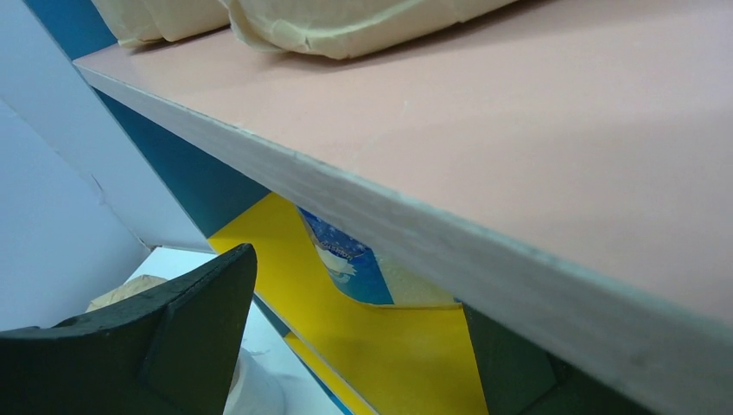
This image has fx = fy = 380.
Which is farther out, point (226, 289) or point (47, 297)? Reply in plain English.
Looking at point (226, 289) and point (47, 297), the one further back is point (47, 297).

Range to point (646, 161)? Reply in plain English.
Measured from the camera, point (646, 161) is 33 mm away.

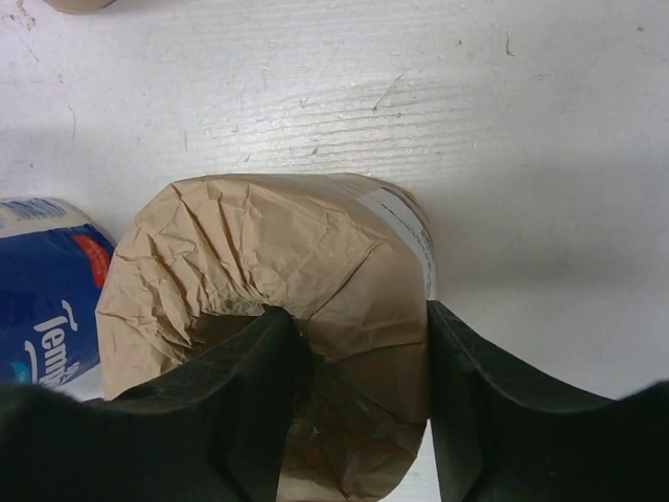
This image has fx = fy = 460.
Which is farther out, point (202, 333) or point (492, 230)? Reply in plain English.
Looking at point (202, 333) and point (492, 230), the one further back is point (492, 230).

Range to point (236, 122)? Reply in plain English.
Measured from the camera, point (236, 122) is 236 mm away.

